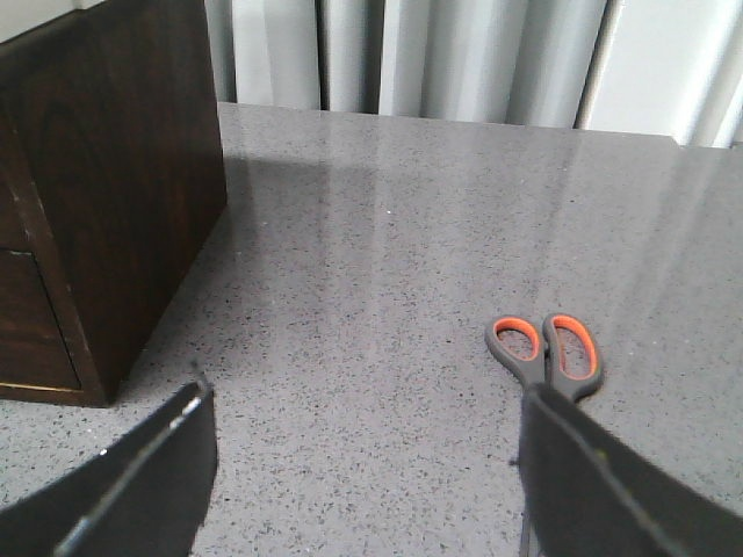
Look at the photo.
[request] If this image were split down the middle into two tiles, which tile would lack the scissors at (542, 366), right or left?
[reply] left
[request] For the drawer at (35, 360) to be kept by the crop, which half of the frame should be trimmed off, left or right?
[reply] right
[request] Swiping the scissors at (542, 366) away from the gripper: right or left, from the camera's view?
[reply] right
